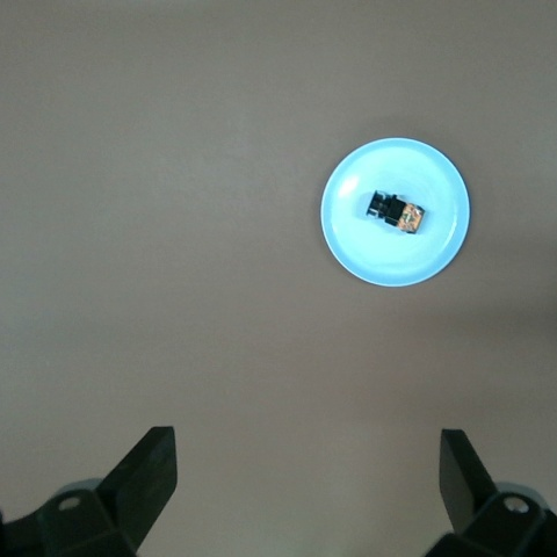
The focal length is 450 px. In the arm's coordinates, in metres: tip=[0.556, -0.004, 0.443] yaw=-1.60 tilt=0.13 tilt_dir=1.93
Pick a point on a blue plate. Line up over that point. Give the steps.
Blue plate: at (385, 255)
Spot straight below the gripper: (370, 283)
Gap right in the picture ≈ 0.021 m
Gap up in the picture ≈ 0.038 m
Picture right, in the arm's axes = (cos(yaw), sin(yaw)) = (cos(-1.60), sin(-1.60)) = (-0.029, -1.000)
Picture up, in the arm's axes = (-sin(yaw), cos(yaw)) = (1.000, -0.029)
Move = gap right × picture right + gap up × picture up = 0.021 × (-0.029, -1.000) + 0.038 × (1.000, -0.029) = (0.037, -0.022) m
Goal = tip + move = (0.556, -0.004) + (0.037, -0.022) = (0.593, -0.026) m
Length of the move = √(0.037² + (-0.022)²) = 0.043 m
Lined up to begin with (within 0.02 m)? 0.043 ≥ 0.02, so no
